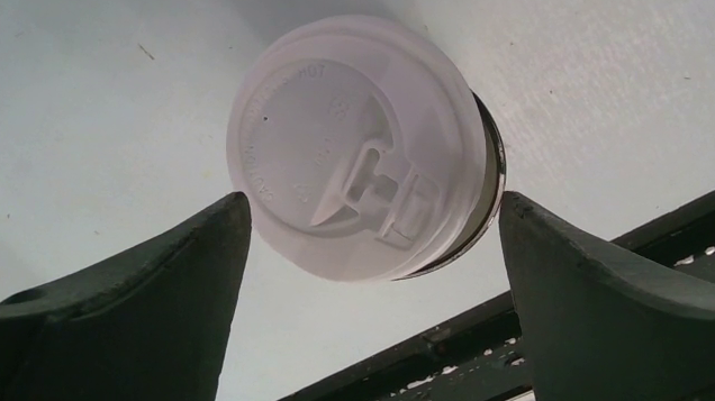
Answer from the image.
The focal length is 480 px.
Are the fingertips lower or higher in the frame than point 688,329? higher
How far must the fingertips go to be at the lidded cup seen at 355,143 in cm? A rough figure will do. 2 cm
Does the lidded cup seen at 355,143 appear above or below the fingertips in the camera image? above
